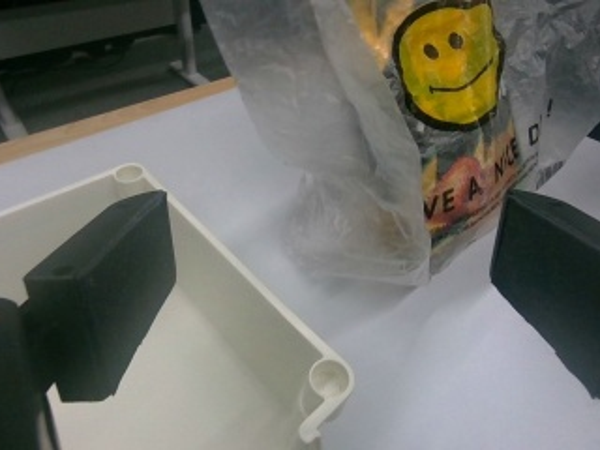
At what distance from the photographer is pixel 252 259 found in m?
0.313

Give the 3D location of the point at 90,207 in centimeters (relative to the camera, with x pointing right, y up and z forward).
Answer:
(-12.7, 1.1, 24.8)

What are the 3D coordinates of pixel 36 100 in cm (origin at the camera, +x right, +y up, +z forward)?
(-108.3, 51.3, 168.2)

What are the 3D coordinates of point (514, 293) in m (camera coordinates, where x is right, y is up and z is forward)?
(0.049, -0.016, 0.092)

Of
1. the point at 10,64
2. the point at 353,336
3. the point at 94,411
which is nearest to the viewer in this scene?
the point at 94,411

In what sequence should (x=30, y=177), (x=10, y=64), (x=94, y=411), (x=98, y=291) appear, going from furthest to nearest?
(x=10, y=64) → (x=30, y=177) → (x=94, y=411) → (x=98, y=291)

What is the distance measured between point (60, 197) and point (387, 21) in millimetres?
228

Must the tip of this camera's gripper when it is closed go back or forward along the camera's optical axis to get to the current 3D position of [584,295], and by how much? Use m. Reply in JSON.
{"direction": "back", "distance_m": 0.035}

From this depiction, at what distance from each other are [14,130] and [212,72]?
0.874 m

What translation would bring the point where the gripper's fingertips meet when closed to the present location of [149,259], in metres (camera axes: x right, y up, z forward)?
(-0.039, -0.012, -0.019)

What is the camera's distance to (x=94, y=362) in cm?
6.9

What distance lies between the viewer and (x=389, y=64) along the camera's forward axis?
0.844 ft

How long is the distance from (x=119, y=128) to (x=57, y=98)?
5.175 feet

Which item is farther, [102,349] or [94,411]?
[94,411]

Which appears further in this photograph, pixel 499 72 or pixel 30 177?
pixel 30 177

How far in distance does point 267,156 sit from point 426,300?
0.210m

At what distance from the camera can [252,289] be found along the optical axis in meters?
0.200

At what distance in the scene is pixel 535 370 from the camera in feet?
0.872

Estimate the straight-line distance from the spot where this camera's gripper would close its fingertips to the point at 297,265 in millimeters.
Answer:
207

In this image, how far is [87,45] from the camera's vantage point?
6.314 ft

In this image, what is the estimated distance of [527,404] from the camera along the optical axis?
0.250 m

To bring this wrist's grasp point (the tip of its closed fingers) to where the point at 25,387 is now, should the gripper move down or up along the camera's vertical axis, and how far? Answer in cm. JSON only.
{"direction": "down", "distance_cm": 2.5}

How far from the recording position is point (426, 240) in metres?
0.222

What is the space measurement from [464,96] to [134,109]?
0.375m

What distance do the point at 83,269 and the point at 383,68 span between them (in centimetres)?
23.3

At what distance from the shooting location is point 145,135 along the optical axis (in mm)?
418
